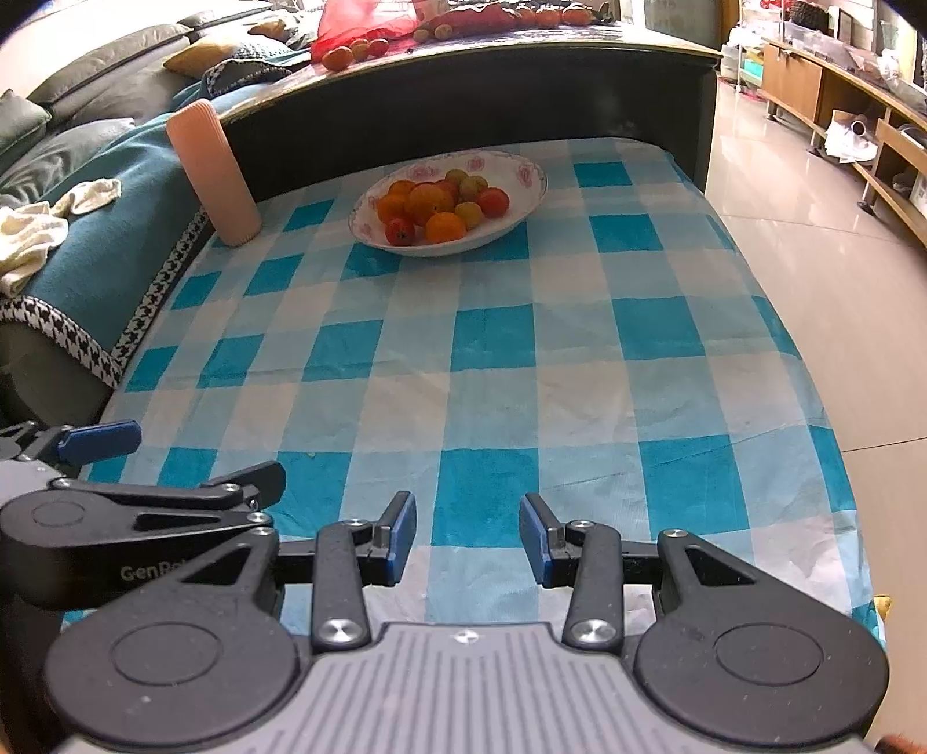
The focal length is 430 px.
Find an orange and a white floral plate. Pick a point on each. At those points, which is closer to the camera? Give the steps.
Orange: at (442, 226), depth ≈ 32.9 cm
White floral plate: at (513, 174), depth ≈ 38.3 cm
Depths: 32.9 < 38.3
Closer: orange
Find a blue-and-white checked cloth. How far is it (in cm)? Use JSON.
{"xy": [606, 359], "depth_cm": 26.2}
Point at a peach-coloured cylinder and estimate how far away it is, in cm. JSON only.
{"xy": [194, 129], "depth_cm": 32.2}
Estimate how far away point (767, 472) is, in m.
0.20
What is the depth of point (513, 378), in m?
0.27
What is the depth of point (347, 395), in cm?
28.8
